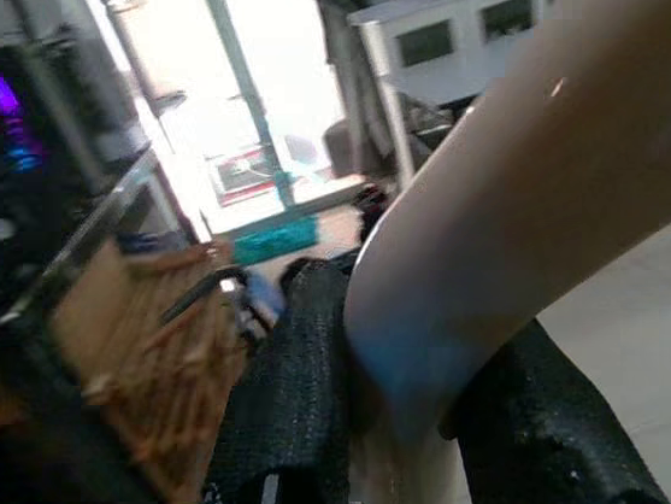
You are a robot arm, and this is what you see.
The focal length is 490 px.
Measured from the camera, the surface at (622, 11) is 65 mm away.
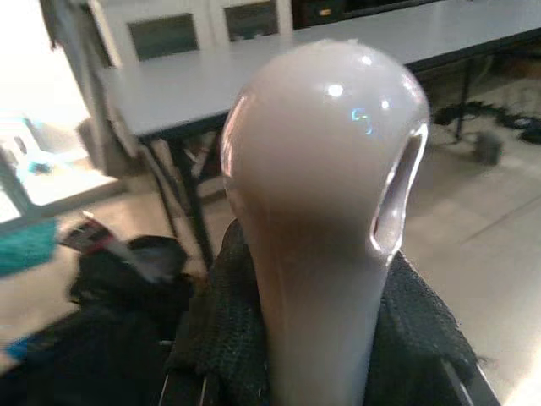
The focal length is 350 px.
Measured from the camera, the surface at (514, 369) is 786 mm away.
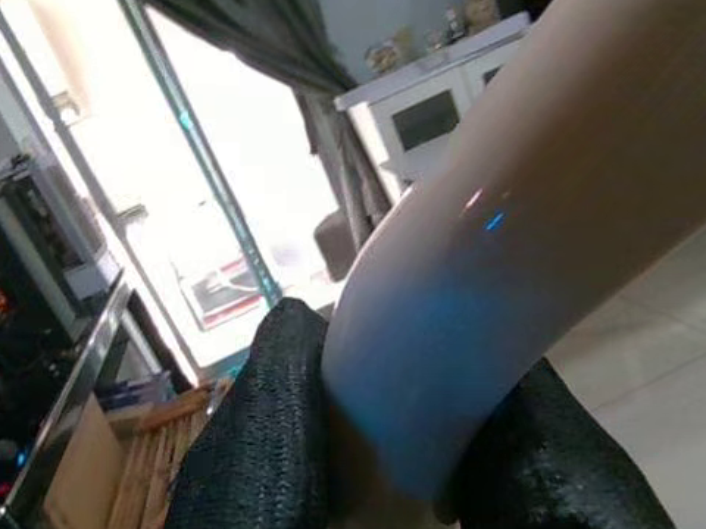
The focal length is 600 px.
Measured from the camera, the surface at (41, 476) is 939 mm away.
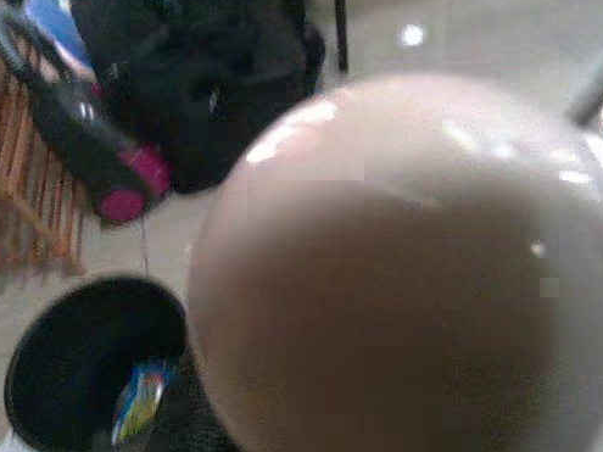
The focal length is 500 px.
Measured from the camera, the surface at (342, 35) is 1192 mm away.
